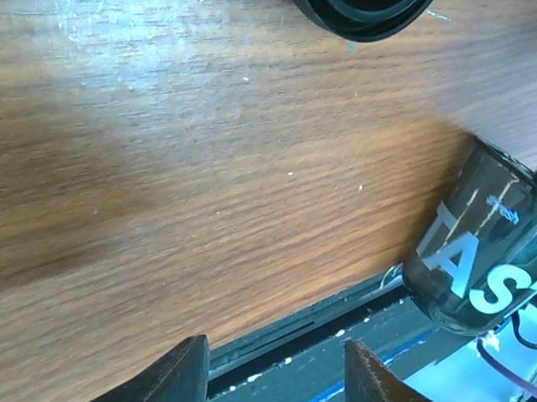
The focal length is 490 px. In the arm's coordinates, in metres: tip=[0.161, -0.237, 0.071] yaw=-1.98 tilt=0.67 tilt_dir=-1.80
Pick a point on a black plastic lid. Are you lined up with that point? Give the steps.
Black plastic lid: at (364, 0)
Spot straight below the gripper: (179, 242)
Offset right in the image ≈ 0.067 m
Offset up in the image ≈ 0.077 m
Image right, in the arm's axes = (cos(yaw), sin(yaw)) = (cos(-1.98), sin(-1.98)) = (-0.398, -0.917)
Image up, in the arm's axes = (-sin(yaw), cos(yaw)) = (0.917, -0.398)
Move = offset right · image right + offset up · image up = 0.067 · (-0.398, -0.917) + 0.077 · (0.917, -0.398) = (0.044, -0.092) m
Goal = tip + move = (0.161, -0.237) + (0.044, -0.092) = (0.205, -0.329) m
Length of the move = √(0.044² + (-0.092)²) = 0.102 m
Lined up (within 0.02 m)? 0.102 ≥ 0.02, so no
